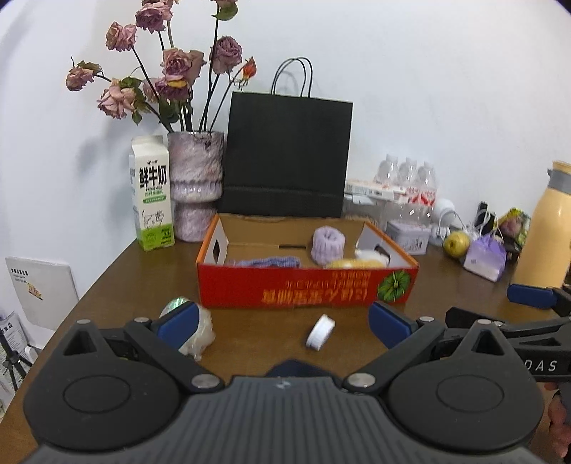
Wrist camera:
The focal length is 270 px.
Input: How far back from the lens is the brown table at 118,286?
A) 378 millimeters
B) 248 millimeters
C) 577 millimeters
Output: A
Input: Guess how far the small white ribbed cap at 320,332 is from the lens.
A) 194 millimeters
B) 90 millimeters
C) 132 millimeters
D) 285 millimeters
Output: D
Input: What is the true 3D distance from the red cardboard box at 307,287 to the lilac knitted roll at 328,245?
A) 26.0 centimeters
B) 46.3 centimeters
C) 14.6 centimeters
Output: C
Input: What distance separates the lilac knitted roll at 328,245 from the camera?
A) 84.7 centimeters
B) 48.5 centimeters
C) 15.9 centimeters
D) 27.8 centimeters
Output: B
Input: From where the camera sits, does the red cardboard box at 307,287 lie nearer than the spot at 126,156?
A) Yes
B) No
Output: A
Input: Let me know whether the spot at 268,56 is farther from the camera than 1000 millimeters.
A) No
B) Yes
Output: A
